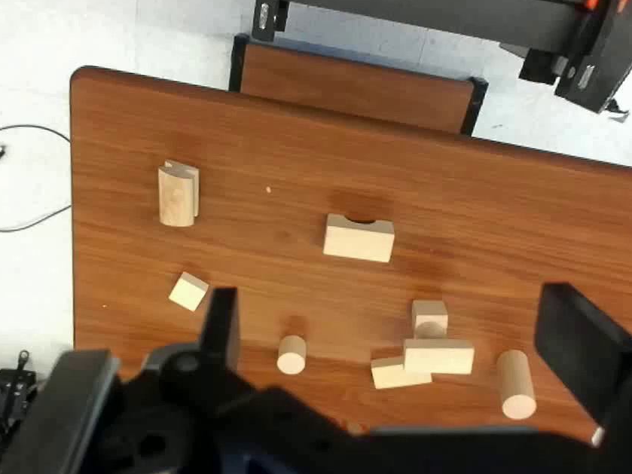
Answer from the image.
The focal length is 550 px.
Input: distance camera the surface at column 325, row 175
Measure in centimetres.
Output: 51.4
Input: Give me the range from the camera to the surface at column 163, row 111. Measure in centimetres.
Output: 49.8
Input: Is the camera closer to the surface at column 596, row 82 than to the surface at column 87, row 376?
Output: no
